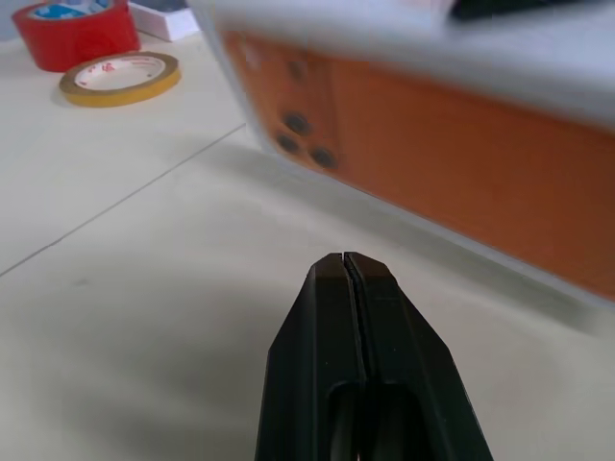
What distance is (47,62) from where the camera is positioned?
0.405 meters

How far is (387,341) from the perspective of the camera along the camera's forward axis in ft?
0.207

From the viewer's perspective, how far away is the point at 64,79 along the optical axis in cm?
37.4

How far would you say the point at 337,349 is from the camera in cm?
6.1

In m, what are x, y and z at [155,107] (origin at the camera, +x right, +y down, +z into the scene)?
(-0.137, -0.112, 0.338)

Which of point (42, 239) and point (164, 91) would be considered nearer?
point (42, 239)

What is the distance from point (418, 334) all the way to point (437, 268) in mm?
134

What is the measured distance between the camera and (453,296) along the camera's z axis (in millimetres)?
180

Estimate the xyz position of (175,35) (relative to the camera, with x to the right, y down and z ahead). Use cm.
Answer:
(-16.3, -24.2, 46.1)

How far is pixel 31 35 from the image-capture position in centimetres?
39.1

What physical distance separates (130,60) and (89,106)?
90mm

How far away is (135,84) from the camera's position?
0.377 meters

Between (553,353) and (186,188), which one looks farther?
(186,188)

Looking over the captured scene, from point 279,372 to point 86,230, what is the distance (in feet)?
0.690

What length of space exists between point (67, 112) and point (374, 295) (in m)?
0.373

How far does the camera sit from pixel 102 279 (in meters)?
0.199

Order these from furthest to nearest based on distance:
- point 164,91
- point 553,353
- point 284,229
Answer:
point 164,91 → point 284,229 → point 553,353

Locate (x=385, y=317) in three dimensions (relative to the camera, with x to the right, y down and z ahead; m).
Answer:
(0.014, 0.015, 0.067)

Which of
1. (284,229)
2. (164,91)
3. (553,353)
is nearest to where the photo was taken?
(553,353)

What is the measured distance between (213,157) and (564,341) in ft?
0.771

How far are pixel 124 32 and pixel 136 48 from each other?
2.2 cm

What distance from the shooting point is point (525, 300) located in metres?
0.176
